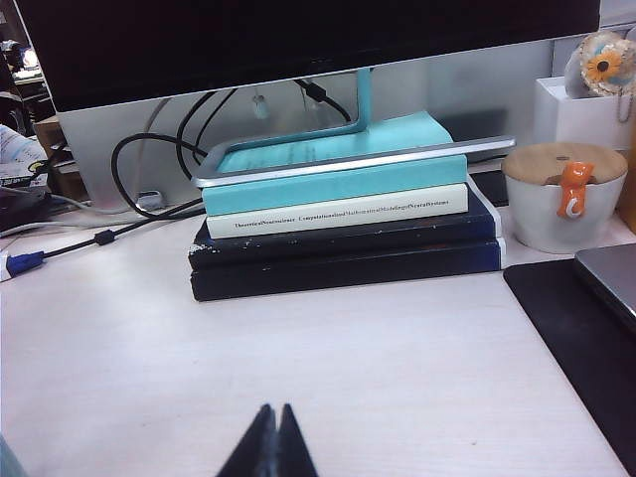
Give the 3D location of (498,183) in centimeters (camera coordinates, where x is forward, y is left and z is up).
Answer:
(57.8, -22.3, 6.9)

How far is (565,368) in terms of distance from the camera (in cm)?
29.8

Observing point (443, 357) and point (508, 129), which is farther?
point (508, 129)

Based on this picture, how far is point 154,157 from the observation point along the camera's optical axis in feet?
2.109

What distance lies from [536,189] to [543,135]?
0.168m

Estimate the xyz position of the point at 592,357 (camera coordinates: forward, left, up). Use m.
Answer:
(0.303, -0.179, -0.080)

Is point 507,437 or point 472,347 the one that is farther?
point 472,347

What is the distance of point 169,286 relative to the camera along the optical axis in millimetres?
469

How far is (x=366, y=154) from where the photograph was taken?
0.439m

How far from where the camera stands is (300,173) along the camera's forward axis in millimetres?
427

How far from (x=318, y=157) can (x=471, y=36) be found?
0.191 meters

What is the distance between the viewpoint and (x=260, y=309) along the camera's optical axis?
16.13 inches

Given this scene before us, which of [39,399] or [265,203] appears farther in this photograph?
[265,203]

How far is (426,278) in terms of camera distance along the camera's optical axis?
0.417m

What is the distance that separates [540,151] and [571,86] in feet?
0.302

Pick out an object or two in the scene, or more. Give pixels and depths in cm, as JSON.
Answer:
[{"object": "table", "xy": [397, 377], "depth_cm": 31.5}, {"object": "black mat", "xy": [576, 328], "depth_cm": 32.8}, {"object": "white cup", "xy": [537, 219], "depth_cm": 41.4}]

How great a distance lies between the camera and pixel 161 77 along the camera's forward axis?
44.2 cm

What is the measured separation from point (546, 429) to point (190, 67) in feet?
1.370
